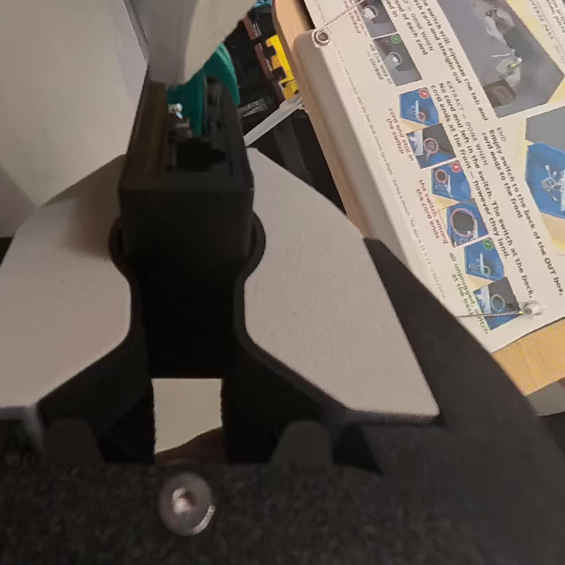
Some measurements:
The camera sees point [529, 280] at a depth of 362 mm.
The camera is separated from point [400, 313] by 85 mm.
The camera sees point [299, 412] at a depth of 73 mm.
